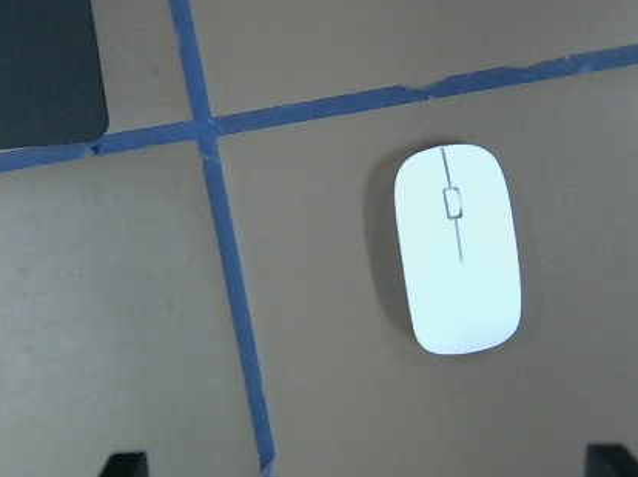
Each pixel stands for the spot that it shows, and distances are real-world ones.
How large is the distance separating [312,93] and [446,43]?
71 millimetres

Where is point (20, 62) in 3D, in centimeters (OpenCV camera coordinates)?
(-14.9, -8.8, 35.4)

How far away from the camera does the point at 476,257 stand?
0.360m

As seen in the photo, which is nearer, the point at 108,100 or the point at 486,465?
the point at 108,100

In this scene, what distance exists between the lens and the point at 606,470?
13.8 cm

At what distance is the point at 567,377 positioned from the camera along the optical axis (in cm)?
40.4

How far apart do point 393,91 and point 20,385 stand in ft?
0.862

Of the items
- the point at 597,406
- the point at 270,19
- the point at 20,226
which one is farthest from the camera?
the point at 597,406

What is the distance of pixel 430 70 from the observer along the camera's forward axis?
358mm

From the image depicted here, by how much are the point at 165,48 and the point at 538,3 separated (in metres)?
0.186

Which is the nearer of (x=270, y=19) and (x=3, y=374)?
(x=270, y=19)

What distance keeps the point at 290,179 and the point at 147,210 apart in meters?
0.078

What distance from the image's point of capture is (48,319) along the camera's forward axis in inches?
15.54

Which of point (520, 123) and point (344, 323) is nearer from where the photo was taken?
point (520, 123)

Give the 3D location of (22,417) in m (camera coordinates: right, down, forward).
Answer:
(-0.169, 0.102, 0.411)

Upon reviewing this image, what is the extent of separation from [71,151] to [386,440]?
0.774ft

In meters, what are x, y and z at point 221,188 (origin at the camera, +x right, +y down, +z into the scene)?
(-0.051, -0.026, 0.375)

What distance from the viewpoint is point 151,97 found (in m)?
0.361

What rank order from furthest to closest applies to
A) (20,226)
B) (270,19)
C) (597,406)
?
(597,406)
(20,226)
(270,19)

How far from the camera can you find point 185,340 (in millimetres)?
398

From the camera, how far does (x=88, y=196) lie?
37.6cm

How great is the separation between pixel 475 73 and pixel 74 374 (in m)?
0.272

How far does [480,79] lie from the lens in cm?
36.0
